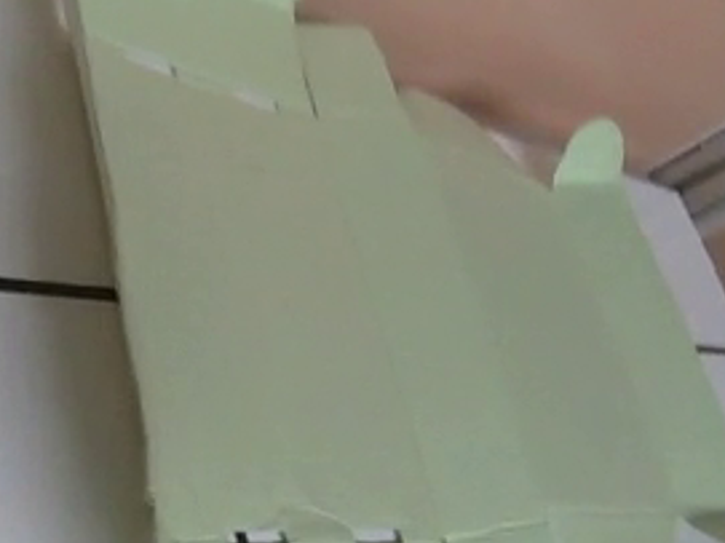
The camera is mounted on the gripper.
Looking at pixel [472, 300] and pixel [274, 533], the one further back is pixel [472, 300].
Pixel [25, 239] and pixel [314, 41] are 175 millimeters apart.
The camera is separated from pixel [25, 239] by 243 millimeters.
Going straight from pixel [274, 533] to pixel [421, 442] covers 76 millimeters.
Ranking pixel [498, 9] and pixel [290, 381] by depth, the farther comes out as pixel [498, 9].
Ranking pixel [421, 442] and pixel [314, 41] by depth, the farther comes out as pixel [314, 41].
